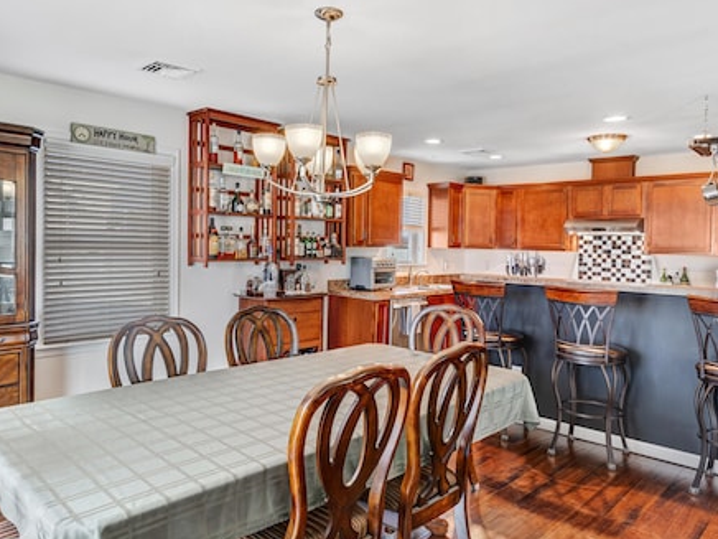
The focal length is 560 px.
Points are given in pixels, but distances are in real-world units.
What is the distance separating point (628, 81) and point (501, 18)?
1.41 metres

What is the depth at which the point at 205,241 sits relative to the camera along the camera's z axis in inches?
175

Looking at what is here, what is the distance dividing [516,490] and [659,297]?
165cm

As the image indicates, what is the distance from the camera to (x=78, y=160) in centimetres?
392

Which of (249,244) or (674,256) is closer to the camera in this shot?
(249,244)

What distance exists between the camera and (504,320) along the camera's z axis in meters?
4.57

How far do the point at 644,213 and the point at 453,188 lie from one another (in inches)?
84.2

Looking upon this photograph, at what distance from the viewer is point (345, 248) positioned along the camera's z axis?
5.77 metres

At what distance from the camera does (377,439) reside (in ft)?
6.00

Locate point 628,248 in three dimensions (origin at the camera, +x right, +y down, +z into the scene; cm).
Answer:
(307, -25, 653)

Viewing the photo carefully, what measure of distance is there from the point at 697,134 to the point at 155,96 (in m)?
4.60

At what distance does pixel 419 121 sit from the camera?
476 cm

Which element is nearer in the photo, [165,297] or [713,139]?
[713,139]

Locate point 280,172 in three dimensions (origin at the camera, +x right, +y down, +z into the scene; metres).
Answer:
(-0.71, -0.88, 5.02)

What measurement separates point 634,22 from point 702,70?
0.99m

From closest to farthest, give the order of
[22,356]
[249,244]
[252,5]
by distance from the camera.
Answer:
[252,5]
[22,356]
[249,244]

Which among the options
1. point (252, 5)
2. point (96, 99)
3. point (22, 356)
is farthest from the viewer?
point (96, 99)

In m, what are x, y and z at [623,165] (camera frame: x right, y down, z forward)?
(2.91, -1.15, 6.30)

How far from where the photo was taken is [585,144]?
573 cm

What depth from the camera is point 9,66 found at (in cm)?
334

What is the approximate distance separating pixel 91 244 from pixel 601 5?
11.5 feet

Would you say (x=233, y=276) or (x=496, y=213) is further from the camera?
(x=496, y=213)

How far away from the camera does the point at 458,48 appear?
9.84 ft
